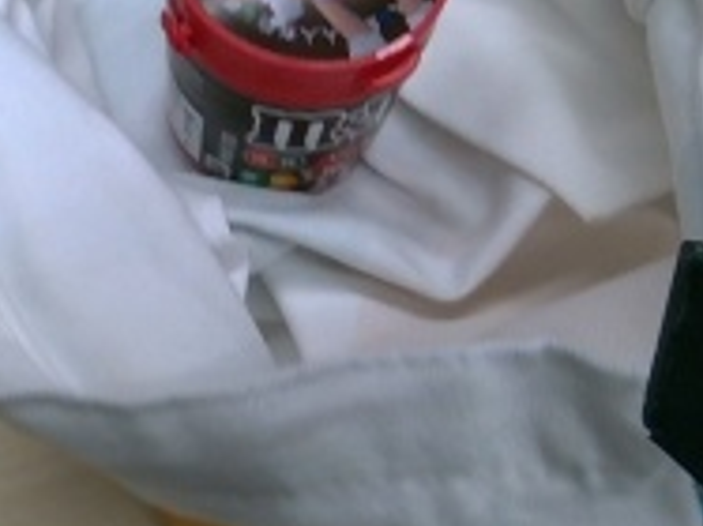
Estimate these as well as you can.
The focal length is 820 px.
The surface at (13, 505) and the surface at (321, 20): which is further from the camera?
The surface at (13, 505)

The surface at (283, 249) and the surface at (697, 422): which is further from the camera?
The surface at (283, 249)

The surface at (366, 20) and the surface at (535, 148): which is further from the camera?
The surface at (535, 148)

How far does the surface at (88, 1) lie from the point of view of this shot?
26.2 centimetres

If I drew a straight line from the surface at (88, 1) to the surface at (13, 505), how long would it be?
16.3 centimetres

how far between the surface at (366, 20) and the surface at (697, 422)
11.6 centimetres

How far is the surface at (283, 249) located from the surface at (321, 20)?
5.8 centimetres

